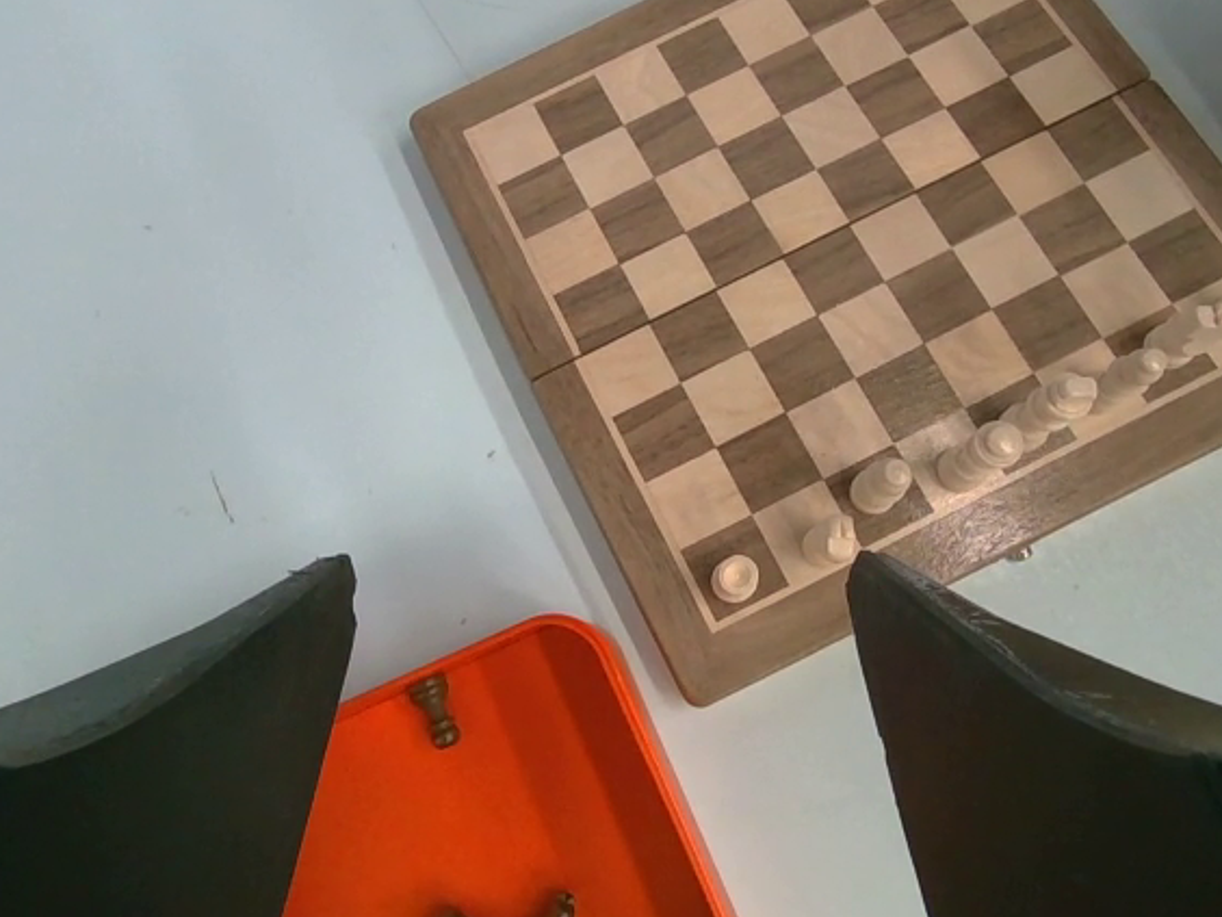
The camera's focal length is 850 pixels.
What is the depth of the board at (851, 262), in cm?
34.9
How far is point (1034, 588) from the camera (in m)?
0.330
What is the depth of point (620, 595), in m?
0.345
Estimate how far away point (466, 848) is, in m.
0.326
